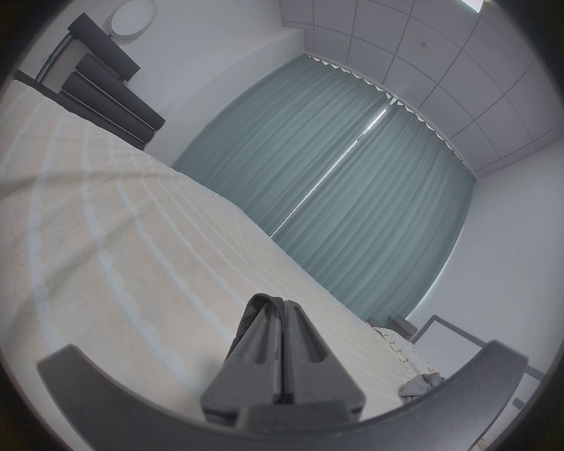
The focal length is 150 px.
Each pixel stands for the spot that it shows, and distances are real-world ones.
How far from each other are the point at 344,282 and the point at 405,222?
876 millimetres

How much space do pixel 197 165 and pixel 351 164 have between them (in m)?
1.754

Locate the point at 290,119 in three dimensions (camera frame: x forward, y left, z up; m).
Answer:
(1.533, -0.104, 1.208)

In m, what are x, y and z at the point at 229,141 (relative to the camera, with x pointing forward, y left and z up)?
(1.604, 0.615, 0.981)

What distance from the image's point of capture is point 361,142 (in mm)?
1409

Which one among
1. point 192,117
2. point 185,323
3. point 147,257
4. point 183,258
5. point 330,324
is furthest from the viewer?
point 192,117

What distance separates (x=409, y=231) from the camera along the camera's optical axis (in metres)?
1.268

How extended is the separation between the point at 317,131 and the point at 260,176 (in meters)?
0.796

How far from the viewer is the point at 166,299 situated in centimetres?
12.8

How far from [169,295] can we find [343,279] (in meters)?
1.445

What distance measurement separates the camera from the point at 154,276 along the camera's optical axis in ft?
0.446

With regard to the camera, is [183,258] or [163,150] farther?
[163,150]

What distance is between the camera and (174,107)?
1219 millimetres

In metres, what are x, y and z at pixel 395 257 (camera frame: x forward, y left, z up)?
(1.269, -1.120, -0.319)

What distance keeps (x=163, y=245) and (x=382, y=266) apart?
64.17 inches

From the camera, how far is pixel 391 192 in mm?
1326

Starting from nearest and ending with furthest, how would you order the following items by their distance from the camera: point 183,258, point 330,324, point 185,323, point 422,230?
point 185,323 → point 183,258 → point 330,324 → point 422,230

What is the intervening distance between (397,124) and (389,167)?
2.221 feet

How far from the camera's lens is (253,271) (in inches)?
14.96

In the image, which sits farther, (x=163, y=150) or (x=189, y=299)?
(x=163, y=150)

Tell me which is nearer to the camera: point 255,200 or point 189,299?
point 189,299

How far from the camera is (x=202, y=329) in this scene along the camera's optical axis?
0.131 m

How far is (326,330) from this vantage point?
377 mm
